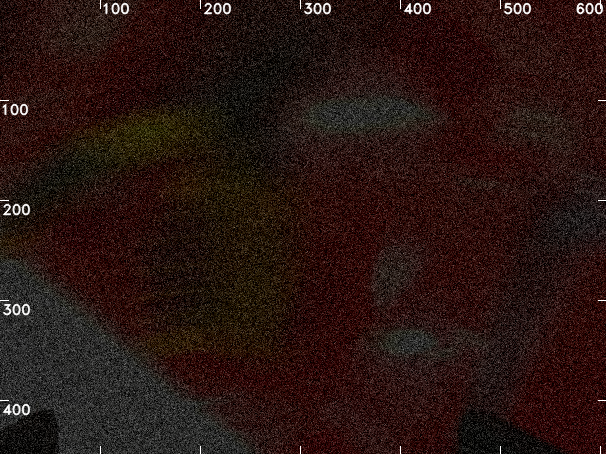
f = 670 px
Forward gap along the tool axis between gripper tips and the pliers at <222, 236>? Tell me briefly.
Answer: 0.11 metres.
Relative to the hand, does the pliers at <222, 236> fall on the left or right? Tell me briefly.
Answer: I'd say left.
